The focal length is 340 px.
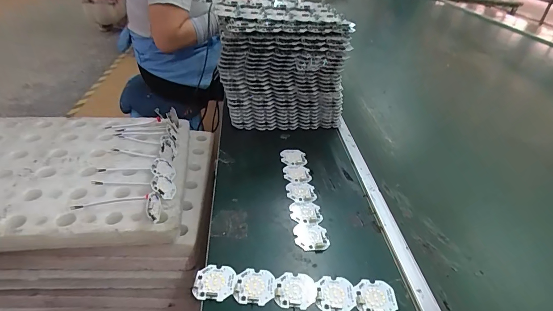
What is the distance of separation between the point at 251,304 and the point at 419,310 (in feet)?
0.638

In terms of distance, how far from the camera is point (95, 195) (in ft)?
1.870

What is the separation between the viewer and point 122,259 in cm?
56.4

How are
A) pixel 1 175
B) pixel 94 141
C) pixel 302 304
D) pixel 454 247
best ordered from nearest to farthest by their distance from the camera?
pixel 302 304 < pixel 454 247 < pixel 1 175 < pixel 94 141

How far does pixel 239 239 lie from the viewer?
46.1 centimetres

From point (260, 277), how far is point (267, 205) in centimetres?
12.6

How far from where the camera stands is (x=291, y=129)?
28.23 inches

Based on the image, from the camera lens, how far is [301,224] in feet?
1.603

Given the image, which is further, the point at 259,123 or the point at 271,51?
the point at 259,123

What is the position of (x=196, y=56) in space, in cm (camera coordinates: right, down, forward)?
(-30.3, -37.6, 127.5)

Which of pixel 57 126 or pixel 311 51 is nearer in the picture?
pixel 311 51

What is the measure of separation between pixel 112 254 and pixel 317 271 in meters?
0.346

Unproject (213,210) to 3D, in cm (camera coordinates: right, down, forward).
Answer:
(-9.4, 8.1, 49.8)

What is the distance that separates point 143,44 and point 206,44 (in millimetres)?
219

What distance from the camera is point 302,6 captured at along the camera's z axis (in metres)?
0.682

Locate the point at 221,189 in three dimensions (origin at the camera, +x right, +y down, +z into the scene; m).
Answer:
(-0.089, 0.054, 0.539)

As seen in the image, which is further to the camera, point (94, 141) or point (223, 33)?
point (94, 141)

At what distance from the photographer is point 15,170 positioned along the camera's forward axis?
0.598m

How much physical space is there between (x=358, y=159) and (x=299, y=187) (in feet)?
0.487

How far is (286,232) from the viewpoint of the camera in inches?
18.57

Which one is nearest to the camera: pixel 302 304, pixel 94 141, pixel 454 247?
pixel 302 304

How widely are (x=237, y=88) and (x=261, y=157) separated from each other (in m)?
0.142

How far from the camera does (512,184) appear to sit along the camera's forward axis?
1.989 m
